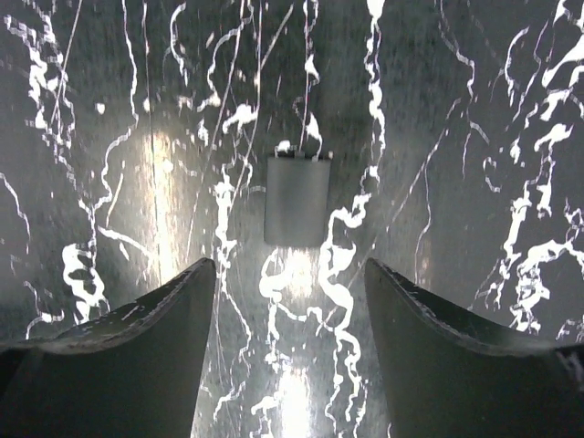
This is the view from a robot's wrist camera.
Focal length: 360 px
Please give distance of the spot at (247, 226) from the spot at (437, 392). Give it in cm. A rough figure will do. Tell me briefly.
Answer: The straight-line distance between the spot at (247, 226) and the spot at (437, 392) is 17 cm.
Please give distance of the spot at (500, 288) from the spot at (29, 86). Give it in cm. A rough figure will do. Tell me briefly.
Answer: The straight-line distance between the spot at (500, 288) and the spot at (29, 86) is 32 cm.
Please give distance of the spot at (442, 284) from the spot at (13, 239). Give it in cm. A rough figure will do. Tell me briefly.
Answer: The straight-line distance between the spot at (442, 284) and the spot at (13, 239) is 28 cm.
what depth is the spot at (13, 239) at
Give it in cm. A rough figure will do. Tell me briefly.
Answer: Along the camera's viewing axis, the spot at (13, 239) is 23 cm out.
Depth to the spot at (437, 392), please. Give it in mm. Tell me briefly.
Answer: The spot at (437, 392) appears at a camera distance of 75 mm.
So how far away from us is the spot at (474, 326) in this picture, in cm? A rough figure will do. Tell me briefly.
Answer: The spot at (474, 326) sits 8 cm from the camera.
